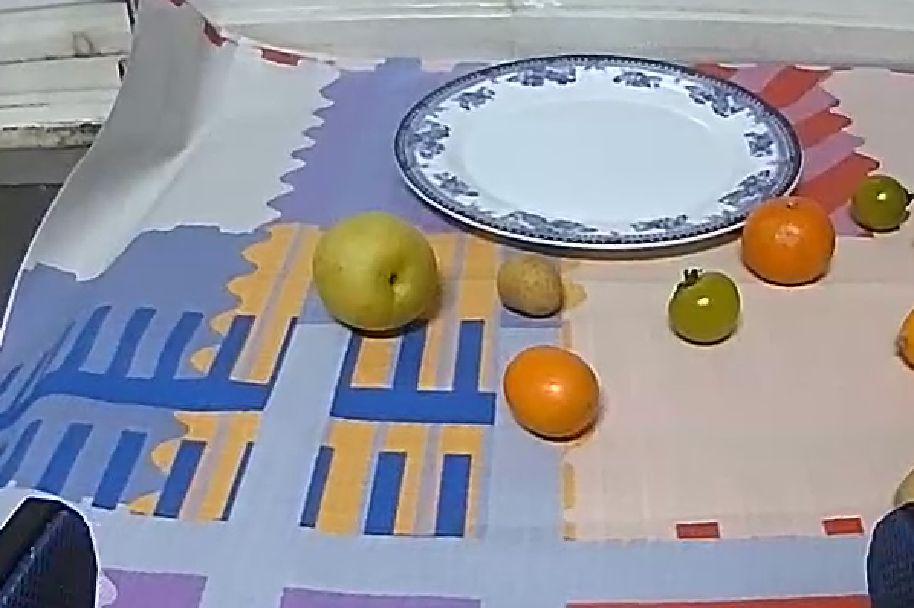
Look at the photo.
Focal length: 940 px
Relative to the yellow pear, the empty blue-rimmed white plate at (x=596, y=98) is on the right in the image.
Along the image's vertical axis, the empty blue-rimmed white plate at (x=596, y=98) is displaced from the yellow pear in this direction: up.
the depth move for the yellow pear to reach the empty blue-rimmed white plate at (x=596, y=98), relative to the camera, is farther
